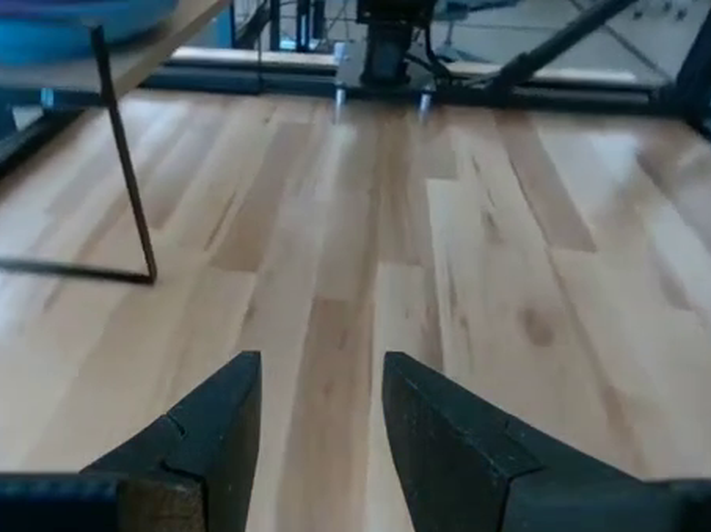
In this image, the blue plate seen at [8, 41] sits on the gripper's left.
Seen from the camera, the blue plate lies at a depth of 28.1 centimetres.
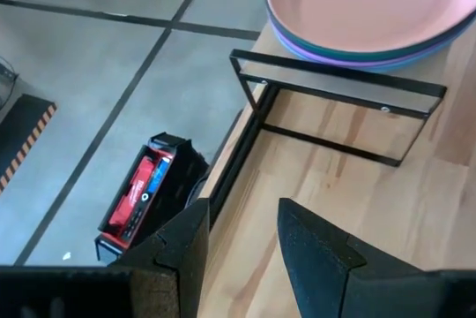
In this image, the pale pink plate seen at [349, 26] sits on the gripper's right.
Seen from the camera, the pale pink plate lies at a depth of 27.4 centimetres.
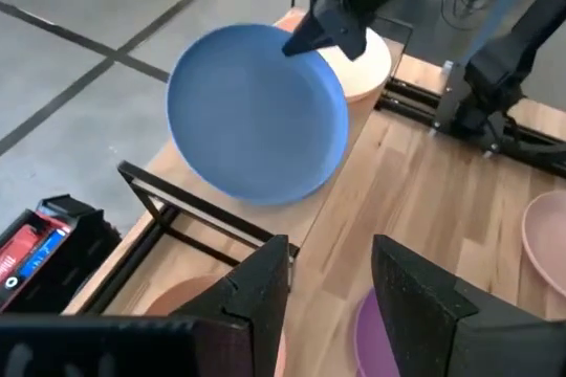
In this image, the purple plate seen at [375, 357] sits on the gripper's right.
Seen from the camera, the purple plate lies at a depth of 42.2 centimetres.
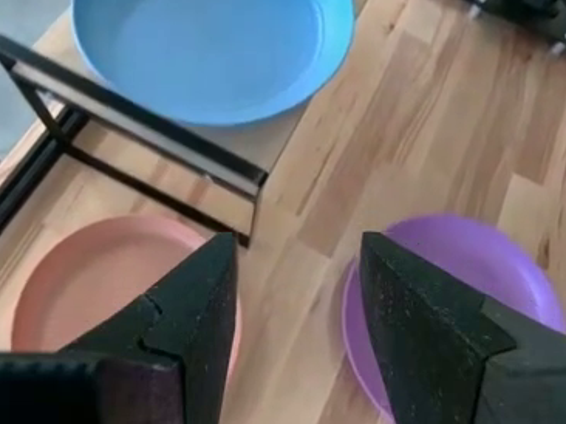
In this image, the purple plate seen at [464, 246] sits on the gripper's right.
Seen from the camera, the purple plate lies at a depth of 46.9 centimetres.
